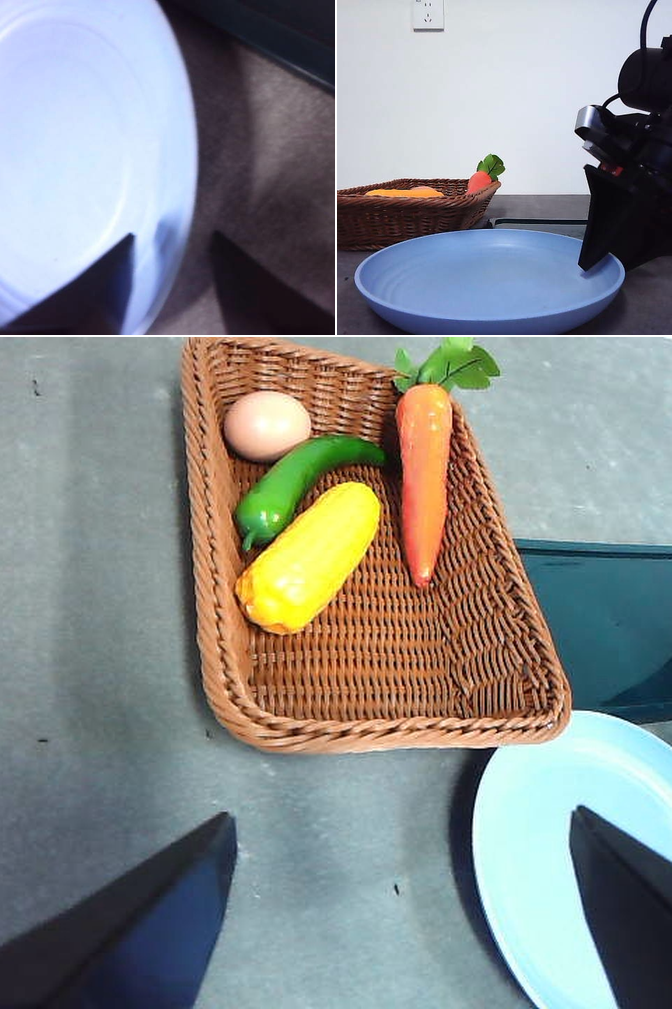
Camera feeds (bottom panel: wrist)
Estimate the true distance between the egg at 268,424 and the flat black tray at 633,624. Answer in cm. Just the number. 31.2
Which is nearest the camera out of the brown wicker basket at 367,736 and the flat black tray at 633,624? brown wicker basket
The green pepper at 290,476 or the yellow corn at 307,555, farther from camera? green pepper
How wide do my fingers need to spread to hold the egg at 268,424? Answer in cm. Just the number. 5.4
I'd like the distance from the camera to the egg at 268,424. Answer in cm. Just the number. 40.5
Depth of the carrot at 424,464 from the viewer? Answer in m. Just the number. 0.427
